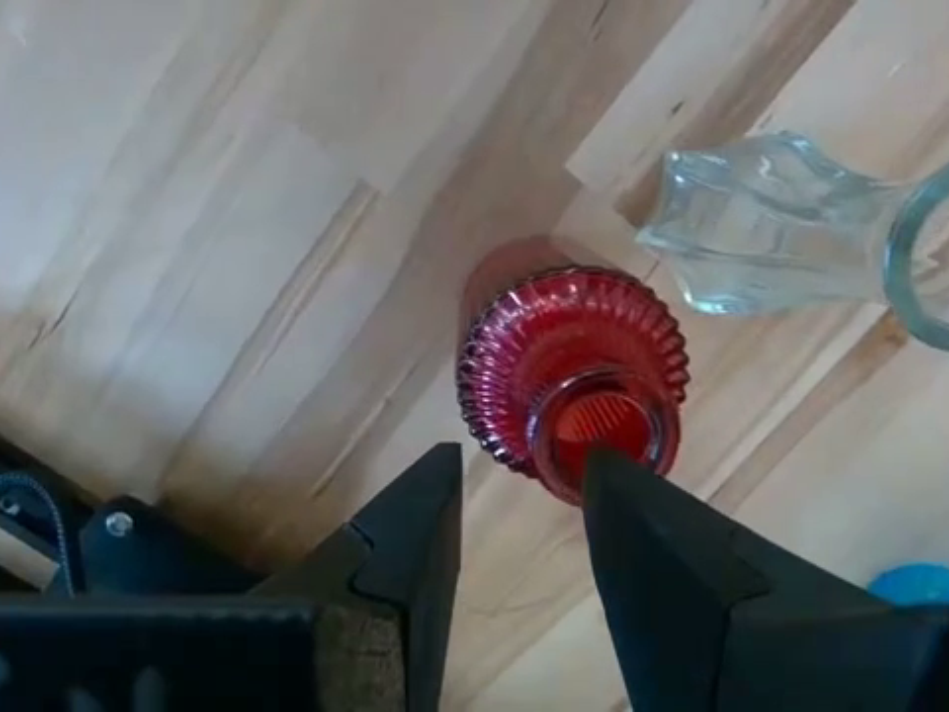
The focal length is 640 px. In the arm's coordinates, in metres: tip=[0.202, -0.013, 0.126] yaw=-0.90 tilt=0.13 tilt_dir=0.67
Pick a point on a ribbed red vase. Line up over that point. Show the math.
Ribbed red vase: at (574, 376)
Going straight down, the gripper lands at: (524, 441)
Offset right in the picture ≈ 0.010 m
Offset up in the picture ≈ 0.013 m
Picture right, in the arm's axes = (cos(yaw), sin(yaw)) = (cos(-0.90), sin(-0.90)) = (0.622, -0.783)
Picture up, in the arm's axes = (-sin(yaw), cos(yaw)) = (0.783, 0.622)
Move = offset right * picture right + offset up * picture up = 0.010 * (0.622, -0.783) + 0.013 * (0.783, 0.622) = (0.016, 0.000) m
New position = tip + move = (0.202, -0.013) + (0.016, 0.000) = (0.218, -0.013) m
Length of the move = sqrt(0.016^2 + 0.000^2) = 0.016 m
Lined up already (within 0.02 m)? 0.016 < 0.02, so yes
